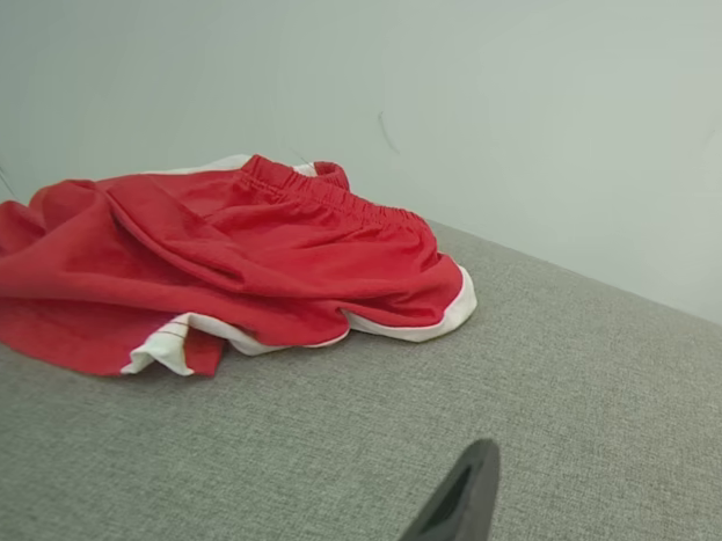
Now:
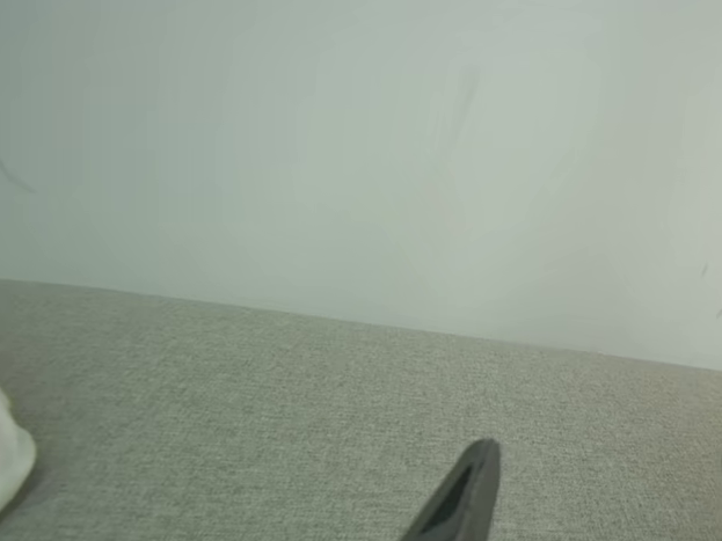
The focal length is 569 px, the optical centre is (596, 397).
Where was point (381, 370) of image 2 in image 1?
[630, 309]
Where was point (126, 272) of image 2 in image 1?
[440, 219]
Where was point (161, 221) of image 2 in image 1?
[473, 188]
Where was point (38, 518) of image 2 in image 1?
[476, 332]
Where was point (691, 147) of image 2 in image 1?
out of view
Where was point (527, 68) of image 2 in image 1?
out of view
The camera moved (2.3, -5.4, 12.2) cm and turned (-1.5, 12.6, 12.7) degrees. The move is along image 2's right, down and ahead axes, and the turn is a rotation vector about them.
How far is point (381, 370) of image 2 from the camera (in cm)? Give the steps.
Match in image 1: (630, 309)
Lens distortion: small
Corrected for the turn = (630, 309) rotated by (1.5, -12.6, -12.7) degrees = (483, 301)
Shift in x = 483 - 381 = 102 px
Pixels from centre = 483 - 596 = -113 px
Depth = (focal length * move right - pixels from centre * move ahead) / shift = (569 * 2.3 - (-113) * 12.2) / 102 = (1308.7 - (-1378.6)) / 102 = 2687.3 / 102 = 26.3 cm
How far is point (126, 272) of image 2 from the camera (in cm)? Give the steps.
Match in image 1: (440, 219)
Lens distortion: too large to triangulate
Depth ~ 41.3 cm
